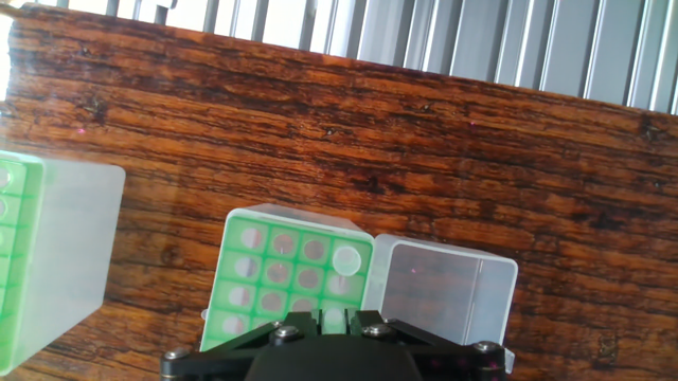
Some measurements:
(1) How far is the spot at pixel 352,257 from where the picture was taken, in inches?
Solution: 10.4 inches.
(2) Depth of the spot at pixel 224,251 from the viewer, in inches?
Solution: 10.7 inches.
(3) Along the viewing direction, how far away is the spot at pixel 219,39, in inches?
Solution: 15.7 inches.
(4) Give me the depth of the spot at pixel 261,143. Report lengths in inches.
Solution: 15.8 inches.
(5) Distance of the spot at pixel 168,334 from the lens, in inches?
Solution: 15.8 inches.
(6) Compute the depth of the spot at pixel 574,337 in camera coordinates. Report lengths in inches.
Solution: 16.4 inches.
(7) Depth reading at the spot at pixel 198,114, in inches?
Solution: 15.7 inches.
